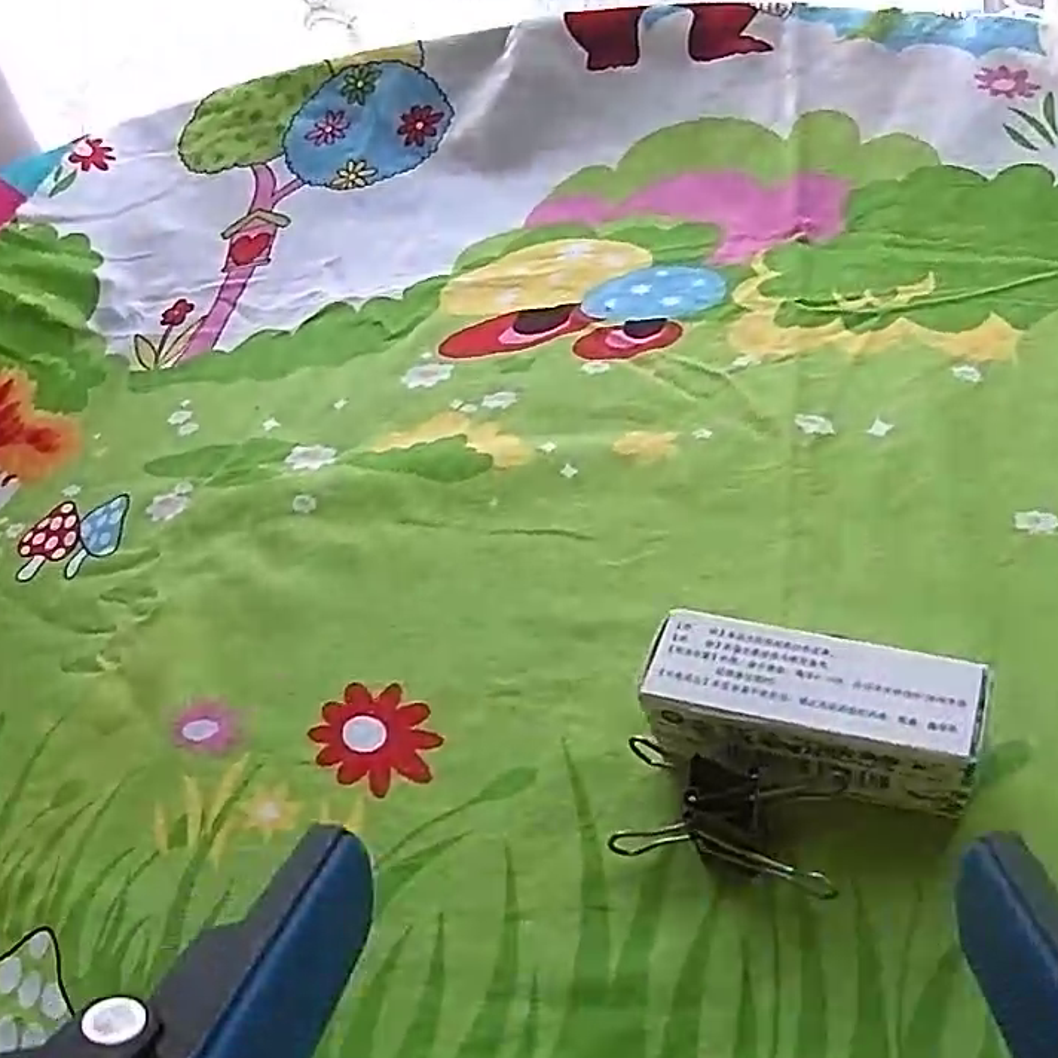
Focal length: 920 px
Suppose a robot drags the small white box at column 755, row 694 a little to the left. Relative to the image, is that away from the centre or toward the centre? toward the centre
Would the small white box at column 755, row 694 be left of centre in a horizontally flipped copy of this image? yes
